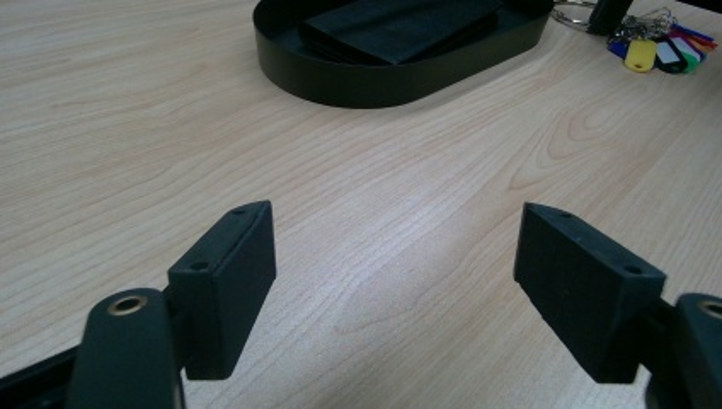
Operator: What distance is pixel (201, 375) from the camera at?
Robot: Approximately 7.1 centimetres.
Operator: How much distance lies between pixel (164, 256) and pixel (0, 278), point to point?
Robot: 6.2 centimetres
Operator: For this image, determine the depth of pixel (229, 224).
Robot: It's about 8.5 centimetres away.
